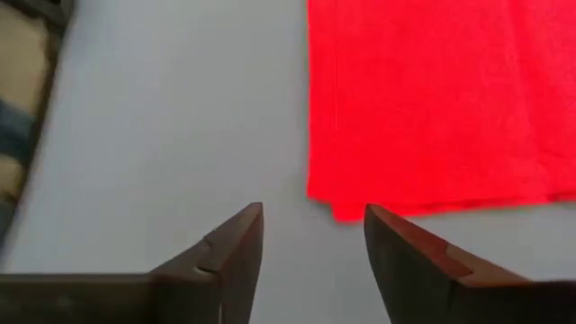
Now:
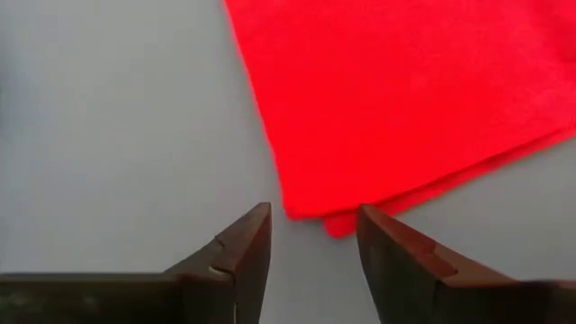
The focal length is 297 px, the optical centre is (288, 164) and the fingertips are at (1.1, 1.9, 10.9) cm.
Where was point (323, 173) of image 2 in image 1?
[348, 174]
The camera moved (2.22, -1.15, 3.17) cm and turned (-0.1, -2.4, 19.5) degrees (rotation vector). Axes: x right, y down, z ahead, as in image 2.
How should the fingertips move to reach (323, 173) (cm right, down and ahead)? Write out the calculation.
Match in image 1: (348, 174)
Lens distortion: small
Corrected for the turn = (348, 174) rotated by (0.1, 2.4, -19.5) degrees = (361, 151)
Parallax in x = 361 - 323 = 38 px
Pixels from centre = 361 - 288 = 73 px
Depth = (focal length * move right - pixels from centre * move ahead) / parallax = (297 * 2.22 - 73 * 3.17) / 38 = (659.34 - 231.41) / 38 = 427.93 / 38 = 11.3 cm
Right of the camera = (x - centre x) * depth / focal length = (323 - 288) * 11.3 / 297 = 1.3 cm
Down from the camera = (y - centre y) * depth / focal length = (173 - 164) * 11.3 / 297 = 0.3 cm
From the fingertips = (right, down, depth) - fingertips = (1.3, 0.3, 11.3) - (1.1, 1.9, 10.9) = (0.2, -1.6, 0.4) cm
If I closed now, would that point be between the fingertips? maybe
